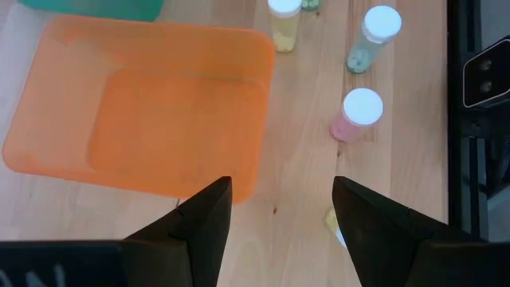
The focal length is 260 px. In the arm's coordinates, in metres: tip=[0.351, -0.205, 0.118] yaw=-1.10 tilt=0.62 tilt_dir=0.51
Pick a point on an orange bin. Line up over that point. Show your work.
Orange bin: pixel (140, 115)
Where the gripper would land: (274, 205)
Error right in the picture ≈ -0.130 m
Error up in the picture ≈ 0.089 m
Picture right, in the arm's axes = (cos(yaw), sin(yaw)) = (cos(-1.10), sin(-1.10)) = (0.454, -0.891)
Picture up, in the arm's axes = (-sin(yaw), cos(yaw)) = (0.891, 0.454)
Move = error right × picture right + error up × picture up = -0.130 × (0.454, -0.891) + 0.089 × (0.891, 0.454) = (0.020, 0.156) m
Goal = tip + move = (0.351, -0.205) + (0.020, 0.156) = (0.371, -0.049) m
Distance to move = √(0.020² + 0.156²) = 0.157 m
Already lined up (within 0.02 m)? 0.157 ≥ 0.02, so no
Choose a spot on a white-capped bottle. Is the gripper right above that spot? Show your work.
White-capped bottle: pixel (284, 20)
Where the gripper would land: (274, 205)
Error right in the picture ≈ 0.010 m
Error up in the picture ≈ 0.141 m
Picture right, in the arm's axes = (cos(yaw), sin(yaw)) = (cos(-1.10), sin(-1.10)) = (0.454, -0.891)
Picture up, in the arm's axes = (-sin(yaw), cos(yaw)) = (0.891, 0.454)
Move = error right × picture right + error up × picture up = 0.010 × (0.454, -0.891) + 0.141 × (0.891, 0.454) = (0.130, 0.055) m
Goal = tip + move = (0.351, -0.205) + (0.130, 0.055) = (0.481, -0.150) m
Distance to move = √(0.130² + 0.055²) = 0.141 m
Lined up (within 0.02 m)? 0.141 ≥ 0.02, so no
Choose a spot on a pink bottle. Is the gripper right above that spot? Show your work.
Pink bottle: pixel (360, 114)
Where the gripper would land: (274, 205)
Error right in the picture ≈ 0.059 m
Error up in the picture ≈ 0.057 m
Picture right, in the arm's axes = (cos(yaw), sin(yaw)) = (cos(-1.10), sin(-1.10)) = (0.454, -0.891)
Picture up, in the arm's axes = (-sin(yaw), cos(yaw)) = (0.891, 0.454)
Move = error right × picture right + error up × picture up = 0.059 × (0.454, -0.891) + 0.057 × (0.891, 0.454) = (0.078, -0.027) m
Goal = tip + move = (0.351, -0.205) + (0.078, -0.027) = (0.429, -0.232) m
Distance to move = √(0.078² + (-0.027)²) = 0.083 m
Lined up (within 0.02 m)? 0.083 ≥ 0.02, so no
